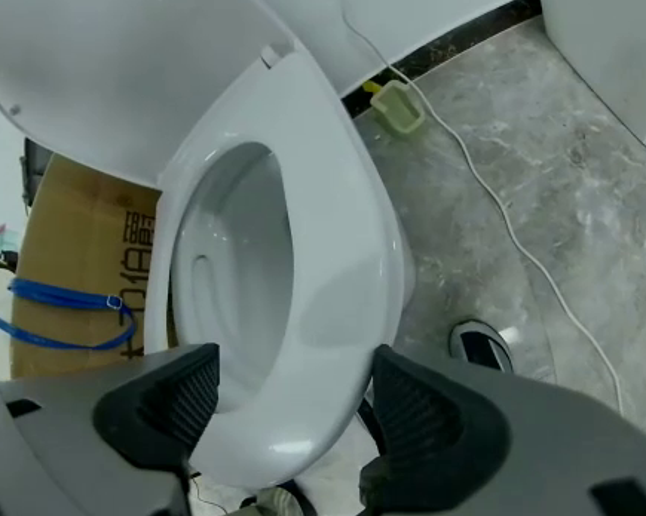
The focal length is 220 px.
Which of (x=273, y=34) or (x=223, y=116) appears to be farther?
(x=223, y=116)

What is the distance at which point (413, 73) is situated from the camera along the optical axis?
529 millimetres

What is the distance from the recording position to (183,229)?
0.315 meters

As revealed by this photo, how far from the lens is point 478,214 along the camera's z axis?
456 millimetres

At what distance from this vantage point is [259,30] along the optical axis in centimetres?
17.7

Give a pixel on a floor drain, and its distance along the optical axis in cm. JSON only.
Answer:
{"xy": [481, 341], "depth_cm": 41.1}

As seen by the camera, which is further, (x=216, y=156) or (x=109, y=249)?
(x=109, y=249)

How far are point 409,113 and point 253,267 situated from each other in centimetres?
54.7

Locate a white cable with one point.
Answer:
(504, 211)

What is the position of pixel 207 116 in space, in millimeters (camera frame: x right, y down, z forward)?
(-160, -201, 254)

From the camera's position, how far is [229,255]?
1.249 feet

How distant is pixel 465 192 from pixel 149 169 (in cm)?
66.1

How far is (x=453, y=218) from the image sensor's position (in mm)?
487

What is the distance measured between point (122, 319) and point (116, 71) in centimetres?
40.4

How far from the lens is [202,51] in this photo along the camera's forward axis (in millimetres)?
178

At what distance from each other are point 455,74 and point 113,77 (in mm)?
786

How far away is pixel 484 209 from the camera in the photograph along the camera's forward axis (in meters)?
0.450

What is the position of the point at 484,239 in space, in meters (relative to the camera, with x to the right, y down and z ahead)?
(0.353, -0.034, 0.447)

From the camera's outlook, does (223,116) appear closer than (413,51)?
Yes
